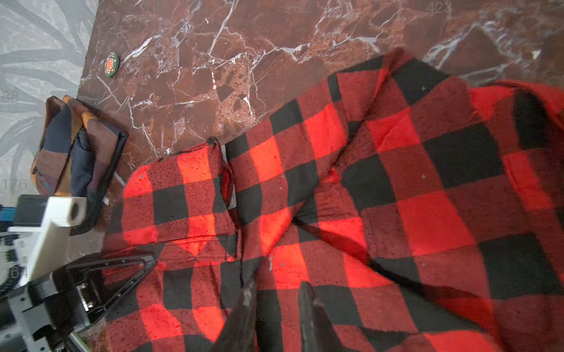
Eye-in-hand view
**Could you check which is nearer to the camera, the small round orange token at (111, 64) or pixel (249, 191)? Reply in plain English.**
Pixel (249, 191) is closest.

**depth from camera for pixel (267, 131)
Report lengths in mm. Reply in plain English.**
Estimated at 223 millimeters.

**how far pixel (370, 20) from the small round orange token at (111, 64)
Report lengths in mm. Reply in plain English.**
~489 millimeters

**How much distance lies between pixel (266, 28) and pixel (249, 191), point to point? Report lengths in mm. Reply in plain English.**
~204 millimeters

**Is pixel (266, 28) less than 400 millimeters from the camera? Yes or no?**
Yes.

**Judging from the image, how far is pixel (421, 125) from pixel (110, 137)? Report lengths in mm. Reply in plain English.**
Best guess: 460 millimeters.

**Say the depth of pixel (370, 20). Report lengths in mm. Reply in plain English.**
Roughly 207 millimeters from the viewpoint.

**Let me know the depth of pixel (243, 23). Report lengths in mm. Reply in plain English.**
280 millimeters from the camera.

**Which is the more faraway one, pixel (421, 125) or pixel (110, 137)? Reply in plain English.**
Pixel (110, 137) is farther.

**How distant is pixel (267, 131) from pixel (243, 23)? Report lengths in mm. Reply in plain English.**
That's roughly 170 millimeters.

